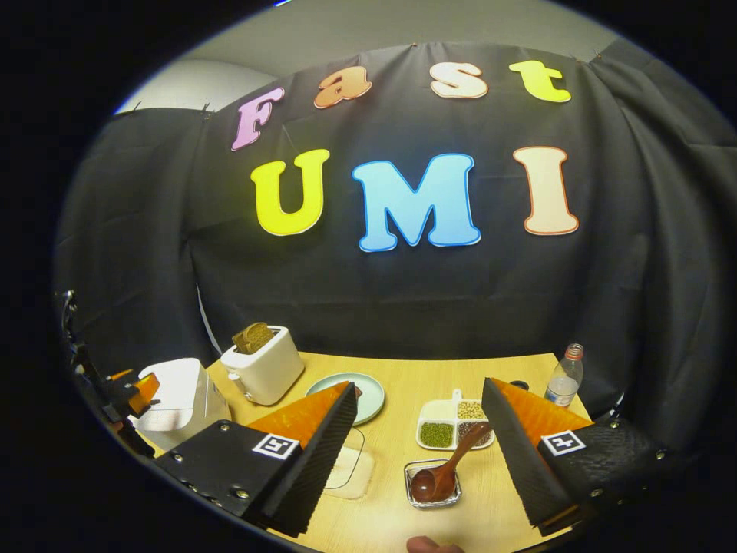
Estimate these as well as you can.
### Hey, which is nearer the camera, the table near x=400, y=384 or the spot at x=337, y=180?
The table near x=400, y=384

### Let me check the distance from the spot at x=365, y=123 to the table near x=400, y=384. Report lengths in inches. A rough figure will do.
About 36 inches

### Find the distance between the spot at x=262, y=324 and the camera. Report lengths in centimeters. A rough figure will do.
About 67 centimeters

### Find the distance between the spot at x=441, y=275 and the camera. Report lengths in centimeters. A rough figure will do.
About 69 centimeters

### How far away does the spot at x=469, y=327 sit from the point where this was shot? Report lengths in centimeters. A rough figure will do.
About 69 centimeters

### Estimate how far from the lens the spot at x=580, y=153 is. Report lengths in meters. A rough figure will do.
About 0.45 meters

